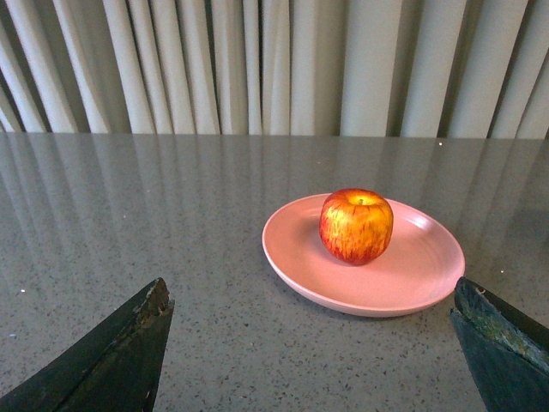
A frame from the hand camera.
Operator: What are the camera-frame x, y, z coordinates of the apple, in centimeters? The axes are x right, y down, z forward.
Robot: (7.3, 1.5, 30.9)
